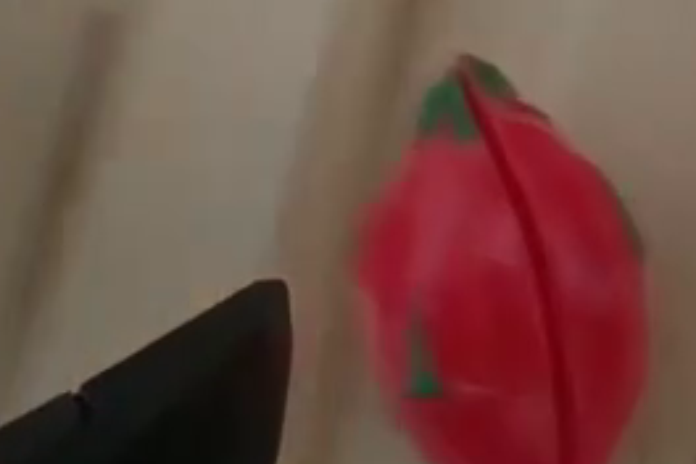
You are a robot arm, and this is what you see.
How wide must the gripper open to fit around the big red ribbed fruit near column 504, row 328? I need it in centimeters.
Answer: I'd say 5.5 cm.
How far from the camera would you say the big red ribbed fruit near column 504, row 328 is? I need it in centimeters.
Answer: It's roughly 12.8 cm from the lens.
